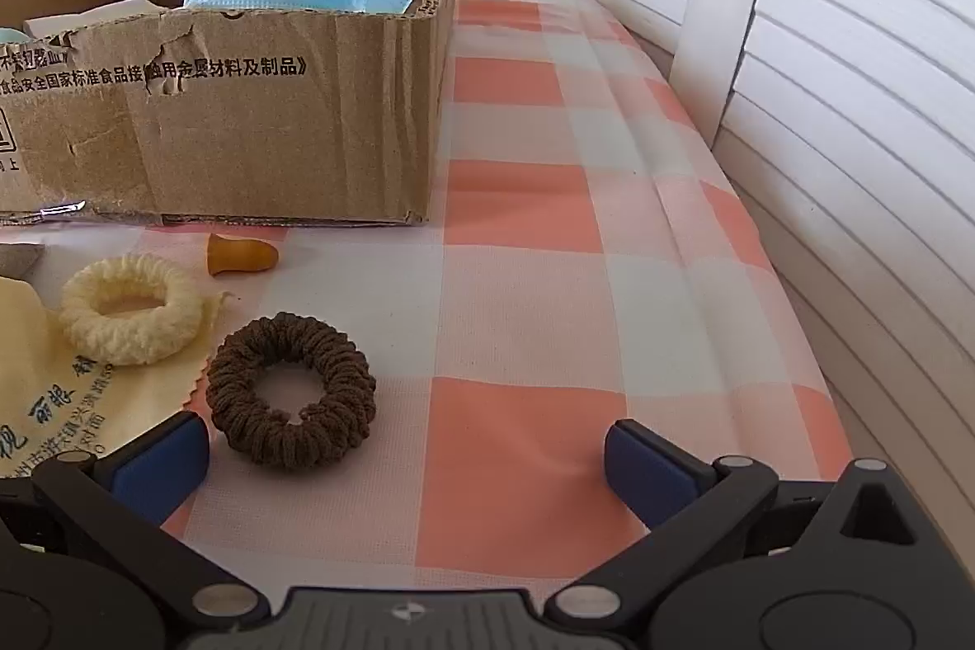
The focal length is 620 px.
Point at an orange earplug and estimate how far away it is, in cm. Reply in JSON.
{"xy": [244, 256], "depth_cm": 19.7}
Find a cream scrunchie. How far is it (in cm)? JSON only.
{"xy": [133, 309], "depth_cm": 18.0}
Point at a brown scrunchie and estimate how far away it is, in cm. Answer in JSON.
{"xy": [289, 392], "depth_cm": 16.2}
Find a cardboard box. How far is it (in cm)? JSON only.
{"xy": [232, 128], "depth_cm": 18.5}
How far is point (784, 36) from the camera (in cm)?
26.1
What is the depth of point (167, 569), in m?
0.06
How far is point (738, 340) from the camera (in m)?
0.18
